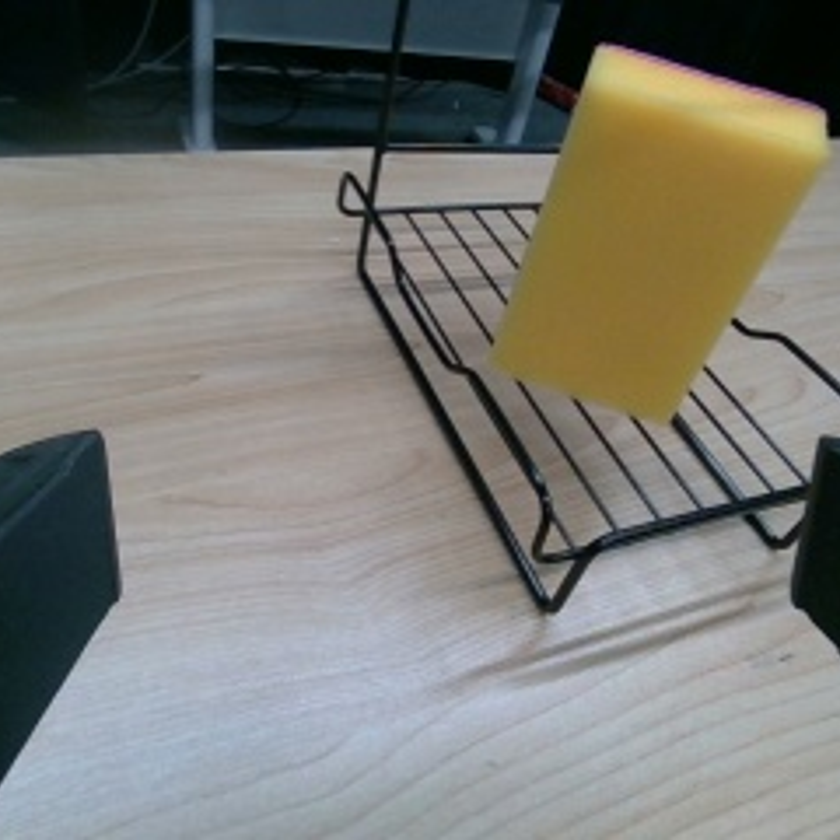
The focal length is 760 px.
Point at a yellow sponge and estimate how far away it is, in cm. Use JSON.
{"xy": [694, 159], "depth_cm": 21.0}
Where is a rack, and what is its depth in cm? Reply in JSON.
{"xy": [596, 481], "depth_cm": 30.2}
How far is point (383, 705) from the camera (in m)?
0.225
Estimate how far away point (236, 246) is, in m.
0.368
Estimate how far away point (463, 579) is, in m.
0.260
